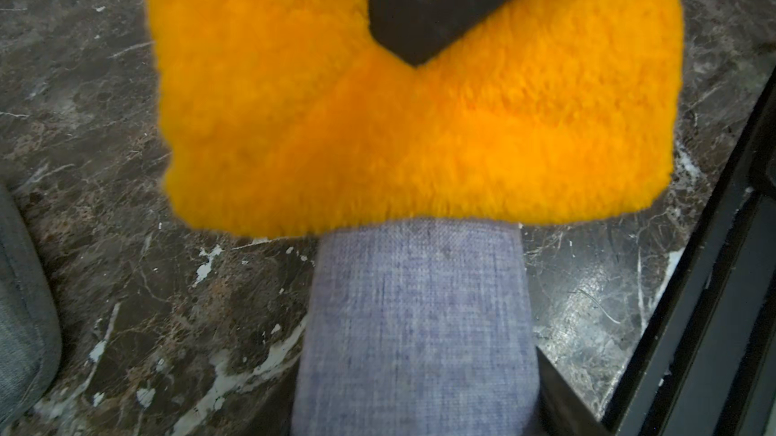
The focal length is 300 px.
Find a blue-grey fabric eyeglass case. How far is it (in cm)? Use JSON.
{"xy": [413, 333], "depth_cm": 6.8}
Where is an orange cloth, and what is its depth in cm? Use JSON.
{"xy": [413, 119], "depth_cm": 7.3}
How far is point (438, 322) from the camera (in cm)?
7.0
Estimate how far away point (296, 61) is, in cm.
6.7
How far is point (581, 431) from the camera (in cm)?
6.6
